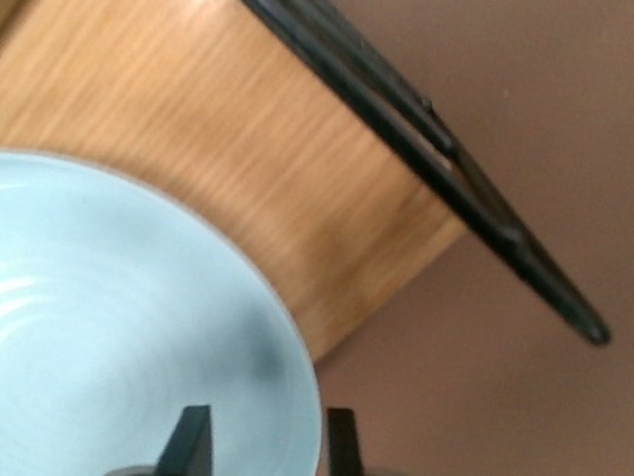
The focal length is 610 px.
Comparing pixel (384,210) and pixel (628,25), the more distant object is pixel (628,25).
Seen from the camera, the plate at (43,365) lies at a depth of twenty-one centimetres.
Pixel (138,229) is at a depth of nineteen centimetres.
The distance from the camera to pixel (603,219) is thirty-six centimetres.
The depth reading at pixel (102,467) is twenty-three centimetres.
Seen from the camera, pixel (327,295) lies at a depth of twenty centimetres.
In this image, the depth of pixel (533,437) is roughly forty-two centimetres.
